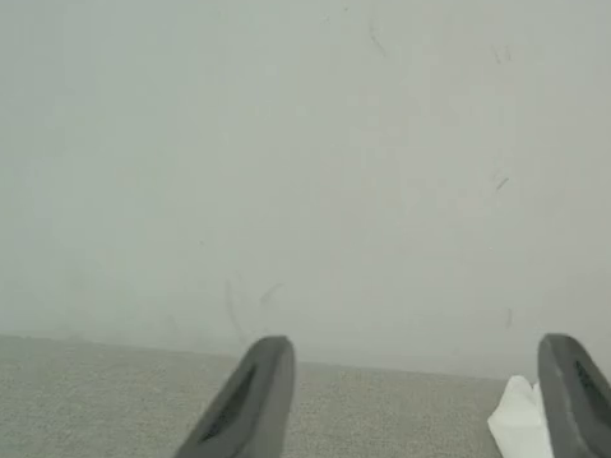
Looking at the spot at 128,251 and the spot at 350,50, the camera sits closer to the spot at 350,50.
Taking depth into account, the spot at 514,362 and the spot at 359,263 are 17.9 cm apart.
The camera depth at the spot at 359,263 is 57.8 cm.
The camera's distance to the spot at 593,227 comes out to 52.5 cm.
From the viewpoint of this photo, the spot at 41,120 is 58.7 cm away.
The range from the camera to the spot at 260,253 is 59.2 cm.
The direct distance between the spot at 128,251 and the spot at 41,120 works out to 13.0 cm.
